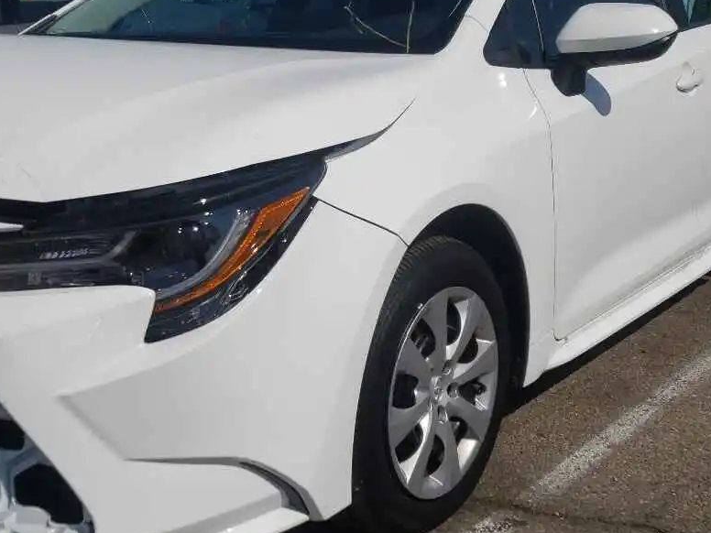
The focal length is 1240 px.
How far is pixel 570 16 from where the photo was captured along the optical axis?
12.1 feet

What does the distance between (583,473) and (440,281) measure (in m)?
0.99

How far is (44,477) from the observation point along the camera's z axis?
8.15 feet

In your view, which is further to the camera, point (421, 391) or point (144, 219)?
point (421, 391)

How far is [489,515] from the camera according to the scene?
3.39m

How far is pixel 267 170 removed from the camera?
2.60 meters

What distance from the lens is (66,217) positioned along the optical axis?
8.03 ft

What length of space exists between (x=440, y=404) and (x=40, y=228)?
1146 millimetres

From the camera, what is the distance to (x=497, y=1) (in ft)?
11.4

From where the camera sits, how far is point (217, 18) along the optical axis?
3.79 m

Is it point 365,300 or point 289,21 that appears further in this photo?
point 289,21

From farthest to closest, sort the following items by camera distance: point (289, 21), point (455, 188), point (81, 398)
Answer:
point (289, 21)
point (455, 188)
point (81, 398)

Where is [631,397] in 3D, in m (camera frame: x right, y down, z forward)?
(0.93, 0.44, 4.26)

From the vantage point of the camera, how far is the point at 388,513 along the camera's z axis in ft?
9.77

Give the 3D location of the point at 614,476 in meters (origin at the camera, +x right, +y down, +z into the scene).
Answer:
(0.74, 0.60, 3.64)

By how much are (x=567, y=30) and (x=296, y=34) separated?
0.77 metres

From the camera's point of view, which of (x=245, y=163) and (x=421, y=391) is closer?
(x=245, y=163)

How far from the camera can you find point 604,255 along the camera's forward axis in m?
3.83

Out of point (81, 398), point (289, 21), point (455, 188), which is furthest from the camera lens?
point (289, 21)

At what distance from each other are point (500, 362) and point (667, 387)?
1.24 metres

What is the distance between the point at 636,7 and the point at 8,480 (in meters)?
2.15

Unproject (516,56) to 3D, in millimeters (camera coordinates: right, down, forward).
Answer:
(450, -590, 3469)

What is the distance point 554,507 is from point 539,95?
44.4 inches
